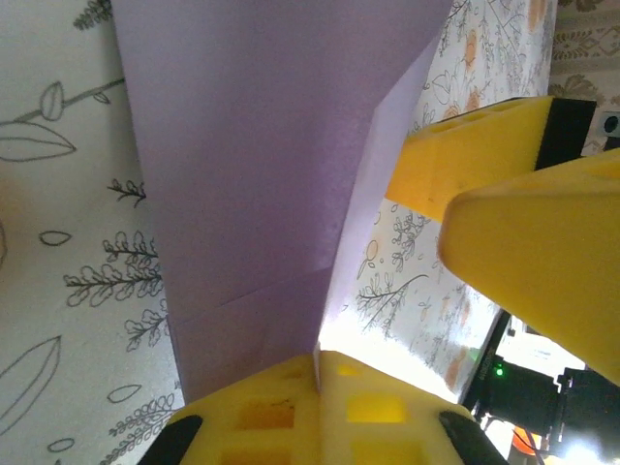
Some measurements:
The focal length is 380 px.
* **camera-to-spot at pixel <494, 237> distance:** 0.07 meters.
* **the spot at pixel <93, 151> camera range:** 0.07 meters.
* **viewer distance to the spot at pixel <488, 350>:** 0.42 meters.
* **measured depth of the spot at pixel <499, 38>:** 0.26 meters.
* **depth at the spot at pixel <424, 217>:** 0.20 meters.
